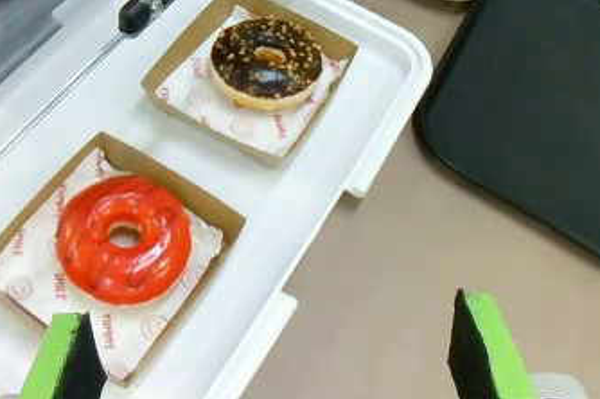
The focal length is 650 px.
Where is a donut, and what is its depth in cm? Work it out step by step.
Location: (114, 274)
Edges: (56, 239), (189, 239)
Size in pixels = 189 − 56 = 133 px
Real size ≈ 8.9 cm
Distance = focal length × real size ÷ size in pixels = 650 × 8.9 ÷ 133 = 43.5 cm
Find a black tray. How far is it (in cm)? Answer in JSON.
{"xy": [554, 99], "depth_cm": 58.5}
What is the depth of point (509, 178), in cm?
52.6
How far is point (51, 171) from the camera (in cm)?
48.4
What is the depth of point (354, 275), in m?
0.464
